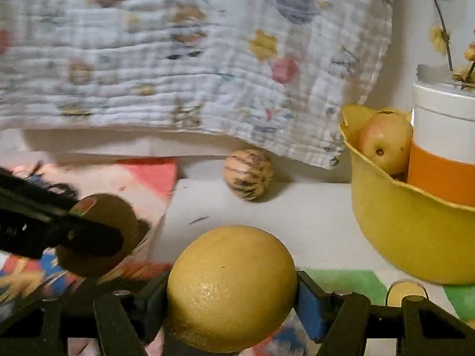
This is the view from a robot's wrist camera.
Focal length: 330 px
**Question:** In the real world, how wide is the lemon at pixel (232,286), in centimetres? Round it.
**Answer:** 5 centimetres.

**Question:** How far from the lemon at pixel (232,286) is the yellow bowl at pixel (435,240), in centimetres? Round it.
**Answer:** 16 centimetres.

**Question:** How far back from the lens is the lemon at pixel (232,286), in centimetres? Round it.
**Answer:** 11 centimetres.

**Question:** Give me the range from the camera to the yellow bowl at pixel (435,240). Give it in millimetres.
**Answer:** 195 millimetres.

